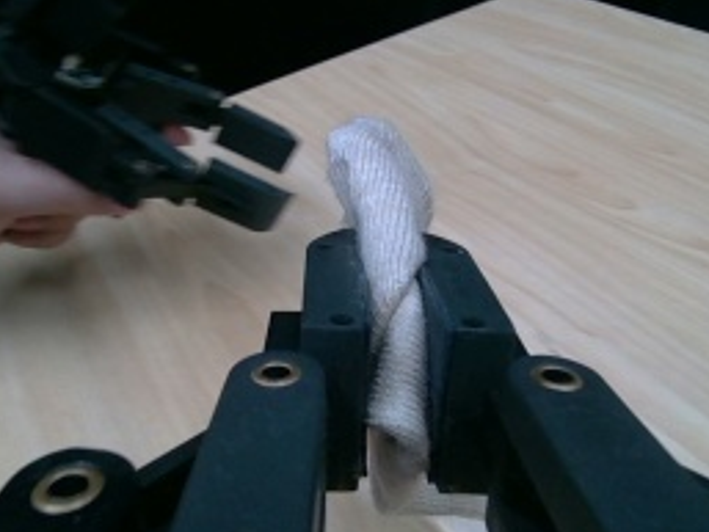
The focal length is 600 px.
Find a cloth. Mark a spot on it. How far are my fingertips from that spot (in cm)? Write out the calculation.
Where the fingertips would meet: pixel (380, 296), depth ≈ 11.2 cm
Cloth: pixel (379, 183), depth ≈ 12.3 cm
Forward = object depth - fingertip depth = 12.3 - 11.2 = 1.1 cm
Right of the fingertips ≈ 0.1 cm
Down from the fingertips ≈ -2.3 cm
Straight-line distance = √(forward² + right² + down²) = √(1.1² + 0.1² + (-2.3)²) = 2.6 cm
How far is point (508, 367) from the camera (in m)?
0.08
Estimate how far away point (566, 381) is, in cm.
7.4
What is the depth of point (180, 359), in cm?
29.1
